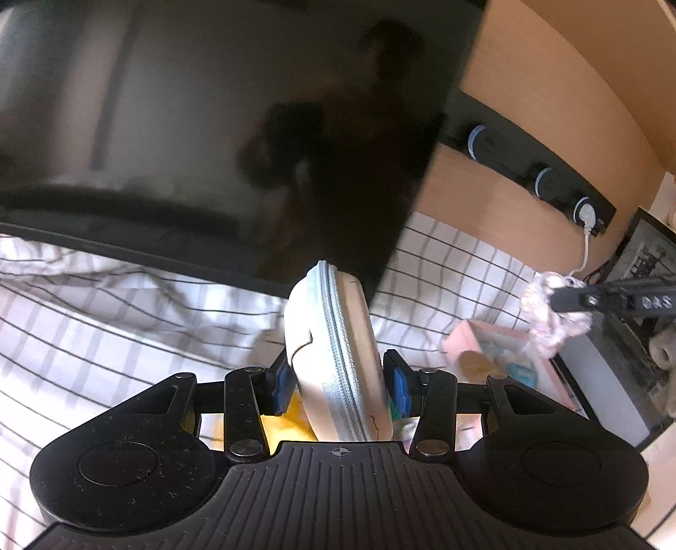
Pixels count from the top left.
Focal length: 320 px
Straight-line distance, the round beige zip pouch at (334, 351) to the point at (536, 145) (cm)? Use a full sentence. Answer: The distance separating the round beige zip pouch at (334, 351) and the point at (536, 145) is roughly 46.7 centimeters.
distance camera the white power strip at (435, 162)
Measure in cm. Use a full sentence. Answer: This image doesn't seem to have a white power strip in it.
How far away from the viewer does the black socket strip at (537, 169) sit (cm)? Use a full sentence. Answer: Measured from the camera, the black socket strip at (537, 169) is 40.7 centimeters away.
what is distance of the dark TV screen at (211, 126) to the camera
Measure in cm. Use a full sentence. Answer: The camera's distance to the dark TV screen at (211, 126) comes out to 24.8 centimeters.
